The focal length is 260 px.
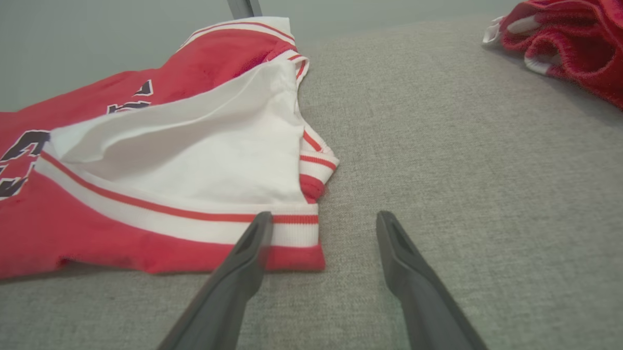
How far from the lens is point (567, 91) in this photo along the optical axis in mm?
163

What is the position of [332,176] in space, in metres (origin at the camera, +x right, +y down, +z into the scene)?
(0.011, 0.001, 0.139)

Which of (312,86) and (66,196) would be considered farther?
(312,86)

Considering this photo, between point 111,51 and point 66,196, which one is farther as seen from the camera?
point 111,51

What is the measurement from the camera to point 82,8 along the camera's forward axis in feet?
1.928

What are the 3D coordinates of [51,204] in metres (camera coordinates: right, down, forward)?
(-0.132, 0.015, 0.128)

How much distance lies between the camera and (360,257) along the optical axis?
10.6 cm

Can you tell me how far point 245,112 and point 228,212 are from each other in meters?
0.063

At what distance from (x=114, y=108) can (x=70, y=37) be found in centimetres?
61.3

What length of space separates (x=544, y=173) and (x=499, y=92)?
7.5 cm

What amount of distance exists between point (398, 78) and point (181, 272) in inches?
7.72

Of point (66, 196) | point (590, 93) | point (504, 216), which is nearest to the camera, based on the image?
point (504, 216)

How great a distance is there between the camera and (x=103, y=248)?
116mm

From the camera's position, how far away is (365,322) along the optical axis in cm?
9.0

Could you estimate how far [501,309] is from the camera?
86 mm

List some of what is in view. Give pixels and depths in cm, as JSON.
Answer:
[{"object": "striped sleeve hem", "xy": [291, 231], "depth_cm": 10.6}]

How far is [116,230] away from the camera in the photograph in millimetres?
121

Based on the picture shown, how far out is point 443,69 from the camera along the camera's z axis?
203mm
